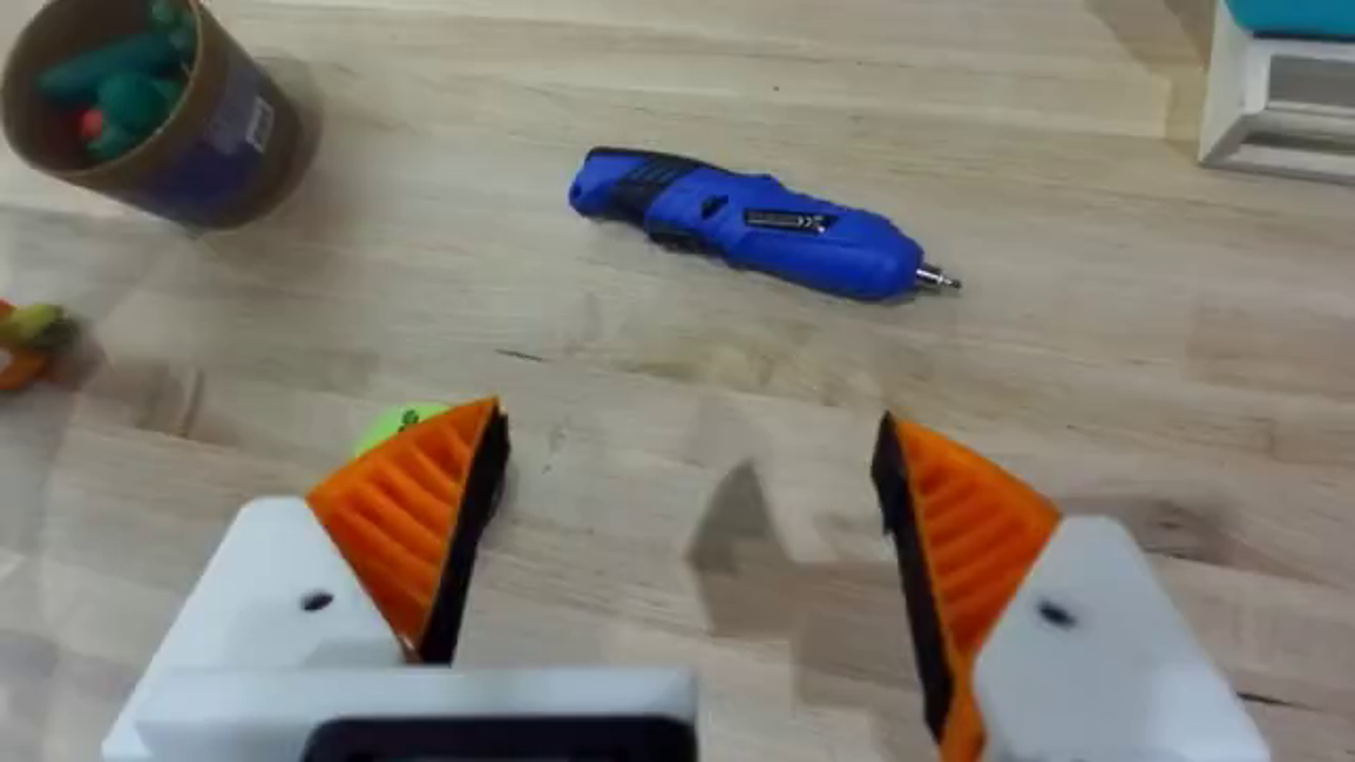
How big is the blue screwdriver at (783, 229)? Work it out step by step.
Actual size ≈ 22.5 cm
Endpoints: (579, 172), (958, 279)
Size in the image = √((958 - 579)² + (279 - 172)²) = 394 px
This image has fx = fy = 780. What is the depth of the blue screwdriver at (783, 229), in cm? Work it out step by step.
Distance = focal length × actual size / size in the image = 780 × 22.5 / 394 = 44.5 cm
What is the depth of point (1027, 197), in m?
0.440
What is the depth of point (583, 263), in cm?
47.9
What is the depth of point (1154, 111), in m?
0.438
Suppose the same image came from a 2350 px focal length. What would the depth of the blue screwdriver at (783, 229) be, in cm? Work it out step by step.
Distance = focal length × actual size / size in the image = 2350 × 22.5 / 394 = 134.2 cm
